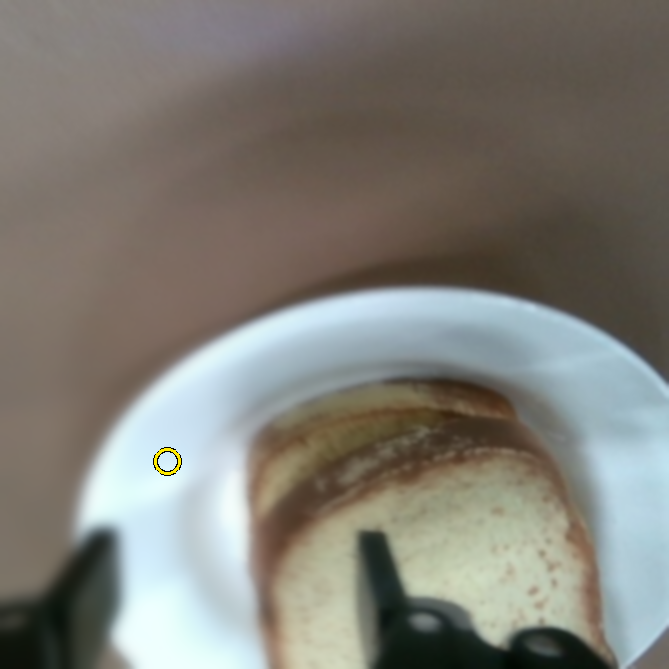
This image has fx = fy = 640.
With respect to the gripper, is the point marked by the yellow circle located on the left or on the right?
left
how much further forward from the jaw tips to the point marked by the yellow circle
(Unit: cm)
6.6
